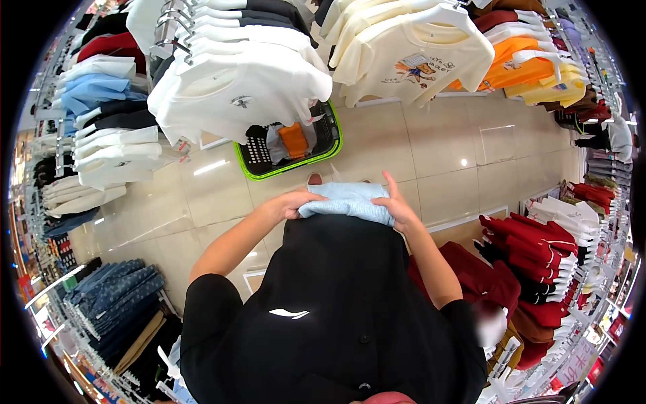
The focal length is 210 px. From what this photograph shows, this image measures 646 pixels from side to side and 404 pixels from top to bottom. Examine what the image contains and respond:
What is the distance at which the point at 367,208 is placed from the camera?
0.476m

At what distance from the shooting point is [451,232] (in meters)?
1.401

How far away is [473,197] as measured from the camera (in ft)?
4.811

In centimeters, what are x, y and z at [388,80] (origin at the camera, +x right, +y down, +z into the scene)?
(21.3, -44.8, 63.3)

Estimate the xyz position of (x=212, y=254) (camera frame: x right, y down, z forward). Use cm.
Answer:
(-22.7, 9.5, 35.3)

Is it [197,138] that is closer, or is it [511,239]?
[197,138]

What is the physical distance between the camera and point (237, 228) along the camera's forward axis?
0.411 meters

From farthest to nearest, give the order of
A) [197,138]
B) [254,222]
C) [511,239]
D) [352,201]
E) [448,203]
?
[448,203] > [511,239] > [197,138] > [352,201] > [254,222]

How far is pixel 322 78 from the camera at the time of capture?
41.4 cm

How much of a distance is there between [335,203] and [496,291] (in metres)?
0.652

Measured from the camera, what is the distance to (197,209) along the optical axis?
151.1cm

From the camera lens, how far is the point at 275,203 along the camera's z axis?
1.473 feet

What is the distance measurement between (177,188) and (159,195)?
0.878 feet

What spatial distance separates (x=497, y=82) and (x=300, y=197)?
1149 mm

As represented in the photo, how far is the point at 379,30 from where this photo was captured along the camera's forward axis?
0.998 feet

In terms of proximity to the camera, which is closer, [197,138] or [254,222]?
[254,222]

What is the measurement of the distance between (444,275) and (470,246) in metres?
1.107

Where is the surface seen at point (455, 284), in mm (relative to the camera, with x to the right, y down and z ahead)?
(292, 183, 394)

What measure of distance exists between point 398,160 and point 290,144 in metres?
0.778

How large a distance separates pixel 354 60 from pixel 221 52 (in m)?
0.302

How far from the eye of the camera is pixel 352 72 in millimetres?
466

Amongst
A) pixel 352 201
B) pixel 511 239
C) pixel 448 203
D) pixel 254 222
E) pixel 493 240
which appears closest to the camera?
pixel 254 222

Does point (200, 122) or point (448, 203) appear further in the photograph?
point (448, 203)
